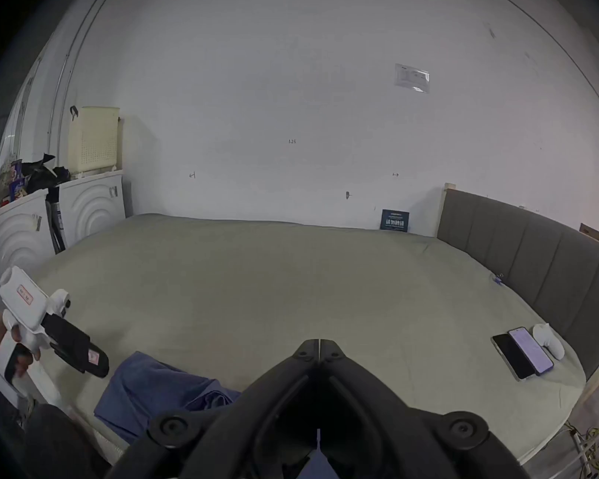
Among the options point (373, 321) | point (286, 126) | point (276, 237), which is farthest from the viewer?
point (286, 126)

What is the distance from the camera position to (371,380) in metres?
0.065

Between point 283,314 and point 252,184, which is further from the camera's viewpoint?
point 252,184

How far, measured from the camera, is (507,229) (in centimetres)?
51.8

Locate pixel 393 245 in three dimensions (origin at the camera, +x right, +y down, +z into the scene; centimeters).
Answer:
(43.7, 2.4, 91.5)

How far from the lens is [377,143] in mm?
1059

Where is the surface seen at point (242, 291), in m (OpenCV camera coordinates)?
(-0.151, 0.133, 0.527)

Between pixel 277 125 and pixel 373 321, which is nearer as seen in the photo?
pixel 373 321

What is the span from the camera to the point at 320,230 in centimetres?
109.2

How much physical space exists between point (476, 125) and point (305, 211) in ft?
4.197

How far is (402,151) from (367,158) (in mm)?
221

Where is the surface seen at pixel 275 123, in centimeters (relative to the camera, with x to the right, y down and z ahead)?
(-14.6, -65.9, 108.3)

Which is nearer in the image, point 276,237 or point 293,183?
point 276,237

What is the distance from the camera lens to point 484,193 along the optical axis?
103.2cm

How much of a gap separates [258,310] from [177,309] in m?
0.199

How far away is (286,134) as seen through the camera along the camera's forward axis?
3.601 feet

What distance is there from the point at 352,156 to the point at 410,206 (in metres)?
0.461

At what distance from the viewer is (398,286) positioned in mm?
564

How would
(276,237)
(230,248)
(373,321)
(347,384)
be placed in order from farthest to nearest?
(276,237) → (230,248) → (373,321) → (347,384)

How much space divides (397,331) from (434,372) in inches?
5.02

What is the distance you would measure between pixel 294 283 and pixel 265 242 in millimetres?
346

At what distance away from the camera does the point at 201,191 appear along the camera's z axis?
1245 mm

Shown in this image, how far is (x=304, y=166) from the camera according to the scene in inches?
45.06
